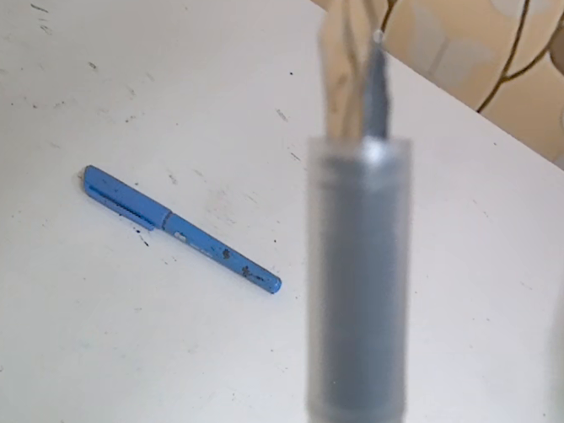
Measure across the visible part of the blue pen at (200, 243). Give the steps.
True span ≈ 13.7 cm
Endpoints: (83, 176), (279, 288)
Apparent span = √((279 - 83)² + (288 - 176)²) = 226 px
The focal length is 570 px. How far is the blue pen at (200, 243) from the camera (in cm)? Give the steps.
Depth = focal length · true span / apparent span = 570 · 13.7 / 226 = 34.6 cm
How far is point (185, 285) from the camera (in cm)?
34.4
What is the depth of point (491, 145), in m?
0.55
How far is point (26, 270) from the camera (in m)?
0.31
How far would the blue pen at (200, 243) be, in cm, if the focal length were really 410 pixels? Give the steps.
Depth = focal length · true span / apparent span = 410 · 13.7 / 226 = 24.9 cm
